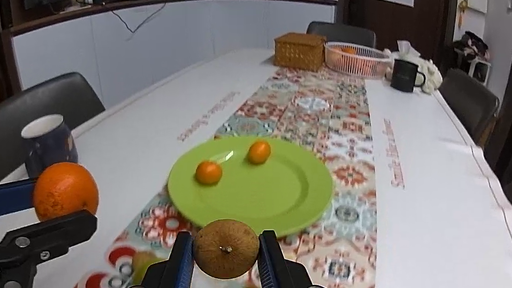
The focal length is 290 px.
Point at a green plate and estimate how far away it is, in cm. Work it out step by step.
Location: (282, 195)
Endpoints: (170, 173), (331, 194)
Apparent span = √((331 − 170)² + (194 − 173)²) = 162 px
True span ≈ 21.4 cm
Distance from the camera = focal length × true span / apparent span = 290 × 21.4 / 162 = 38.3 cm
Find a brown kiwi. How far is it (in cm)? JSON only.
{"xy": [225, 248], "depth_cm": 10.7}
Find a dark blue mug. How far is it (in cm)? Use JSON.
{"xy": [49, 141], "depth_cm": 37.1}
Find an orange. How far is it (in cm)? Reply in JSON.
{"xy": [64, 189], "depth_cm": 13.0}
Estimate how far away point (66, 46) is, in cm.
95.1
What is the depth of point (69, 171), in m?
0.135
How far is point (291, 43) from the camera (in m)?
0.874
